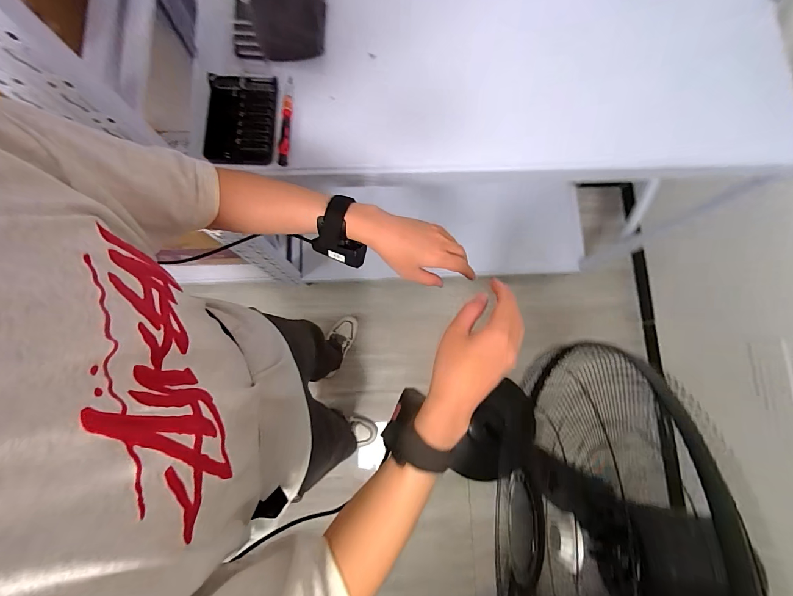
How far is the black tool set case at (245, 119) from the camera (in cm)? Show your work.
Opposite edges: (238, 75), (238, 165)
True size across the line of sight ≈ 15.0 cm
Size in the image = 165 − 75 = 90 px
Focal length ≈ 350 px
Distance from the camera = focal length × true size / size in the image = 350 × 15.0 / 90 = 58.3 cm
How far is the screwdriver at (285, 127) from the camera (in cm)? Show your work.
Opposite edges: (289, 76), (282, 166)
True size across the line of sight ≈ 15.3 cm
Size in the image = √((289 − 282)² + (166 − 76)²) = 90 px
Distance from the camera = focal length × true size / size in the image = 350 × 15.3 / 90 = 59.5 cm
